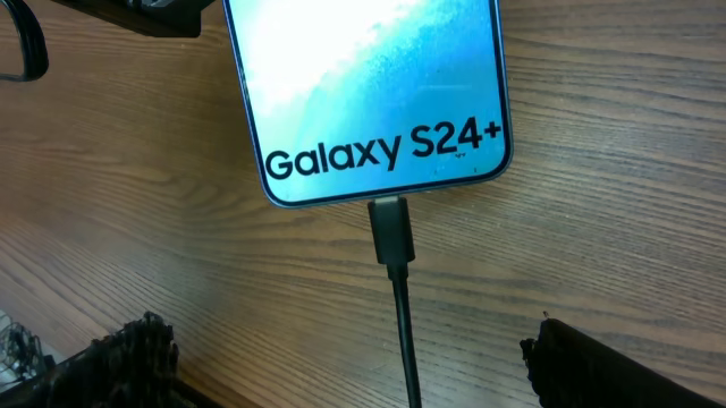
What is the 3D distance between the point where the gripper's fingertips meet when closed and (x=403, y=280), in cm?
3.1

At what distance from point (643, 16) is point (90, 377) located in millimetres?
311

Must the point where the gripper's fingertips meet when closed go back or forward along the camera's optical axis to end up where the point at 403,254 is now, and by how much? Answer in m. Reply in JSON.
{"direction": "forward", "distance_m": 0.021}

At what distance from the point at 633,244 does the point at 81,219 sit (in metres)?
0.578

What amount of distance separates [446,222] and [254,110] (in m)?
0.192

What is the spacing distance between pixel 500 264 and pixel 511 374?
7.5 centimetres

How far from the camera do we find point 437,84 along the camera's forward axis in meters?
0.101

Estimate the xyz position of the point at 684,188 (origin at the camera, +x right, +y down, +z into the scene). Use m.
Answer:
(0.191, -0.008, 0.214)

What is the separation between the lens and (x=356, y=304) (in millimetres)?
300

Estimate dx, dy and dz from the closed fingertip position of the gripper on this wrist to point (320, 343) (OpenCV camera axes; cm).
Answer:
(-3.3, 8.6, 21.8)

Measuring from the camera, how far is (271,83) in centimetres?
10.8

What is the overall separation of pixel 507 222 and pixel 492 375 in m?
0.107

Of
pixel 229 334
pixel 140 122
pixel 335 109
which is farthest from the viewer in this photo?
pixel 140 122

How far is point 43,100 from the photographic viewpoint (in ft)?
1.681

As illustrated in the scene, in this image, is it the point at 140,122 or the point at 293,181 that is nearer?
the point at 293,181

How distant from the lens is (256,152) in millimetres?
112

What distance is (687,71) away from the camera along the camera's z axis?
0.215 metres

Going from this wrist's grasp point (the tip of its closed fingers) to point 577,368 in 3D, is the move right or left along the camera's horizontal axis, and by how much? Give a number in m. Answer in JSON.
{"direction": "right", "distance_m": 0.047}

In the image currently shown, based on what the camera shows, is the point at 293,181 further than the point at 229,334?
No

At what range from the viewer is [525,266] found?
0.814 feet

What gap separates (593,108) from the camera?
0.769 ft

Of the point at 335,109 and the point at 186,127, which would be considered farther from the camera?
the point at 186,127

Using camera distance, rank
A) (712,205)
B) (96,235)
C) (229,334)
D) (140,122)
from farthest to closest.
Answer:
(96,235)
(140,122)
(229,334)
(712,205)

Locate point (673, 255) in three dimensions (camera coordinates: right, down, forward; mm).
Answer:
(185, 31, 215)

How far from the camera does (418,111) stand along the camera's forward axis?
0.103 m

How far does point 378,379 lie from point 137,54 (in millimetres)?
440

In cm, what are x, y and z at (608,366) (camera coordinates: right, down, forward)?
(4.7, 3.1, 6.9)
